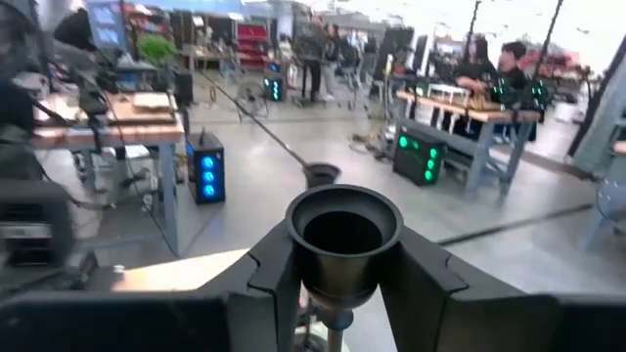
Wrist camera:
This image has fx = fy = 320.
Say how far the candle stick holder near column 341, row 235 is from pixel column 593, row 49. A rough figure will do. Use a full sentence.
The Euclidean distance from the candle stick holder near column 341, row 235 to pixel column 593, row 49 measures 5.9 m.
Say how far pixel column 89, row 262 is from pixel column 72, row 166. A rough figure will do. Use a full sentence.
The Euclidean distance from pixel column 89, row 262 to pixel column 72, row 166 measures 2.8 m.
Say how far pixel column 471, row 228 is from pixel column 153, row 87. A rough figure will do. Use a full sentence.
The Euclidean distance from pixel column 471, row 228 to pixel column 153, row 87 measures 2.9 m.
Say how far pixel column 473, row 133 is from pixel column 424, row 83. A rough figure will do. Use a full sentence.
The Euclidean distance from pixel column 473, row 133 to pixel column 424, row 83 measures 0.8 m.
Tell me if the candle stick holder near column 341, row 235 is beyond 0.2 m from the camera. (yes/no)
no
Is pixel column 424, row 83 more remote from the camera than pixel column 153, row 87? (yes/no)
yes
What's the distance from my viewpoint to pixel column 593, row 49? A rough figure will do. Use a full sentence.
In camera coordinates, pixel column 593, row 49 has a depth of 4.2 m.
